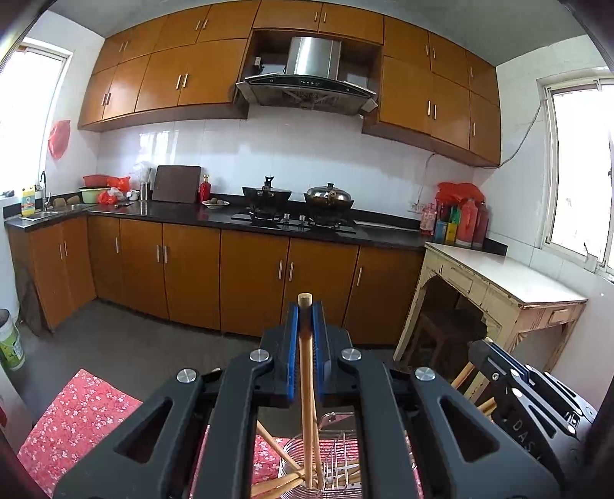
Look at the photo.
[request] Who's farther from the camera here, pixel 461,149 or the pale wooden chopstick at pixel 306,346?
[reply] pixel 461,149
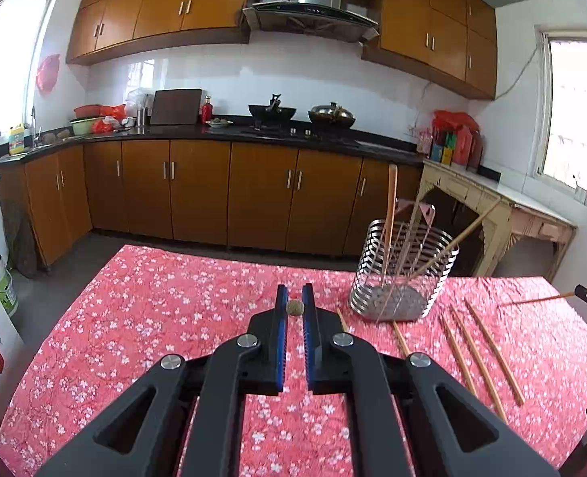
[request] Who's farther from the camera here, the black counter at pixel 232,133 or the red flowered tablecloth at pixel 168,314?
[reply] the black counter
